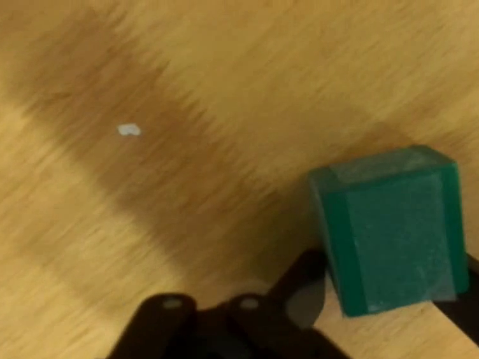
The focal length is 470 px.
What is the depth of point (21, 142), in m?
0.14
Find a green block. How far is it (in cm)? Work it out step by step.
Pixel: (385, 195)
Edge pixels: (325, 245), (461, 216)
Apparent size = sqrt((461 - 325)**2 + (245 - 216)**2) = 139 px
Actual size ~ 3.7 cm
Depth = focal length * actual size / apparent size = 470 * 3.7 / 139 = 12.5 cm
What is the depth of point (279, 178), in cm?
14.8
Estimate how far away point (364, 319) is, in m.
0.17
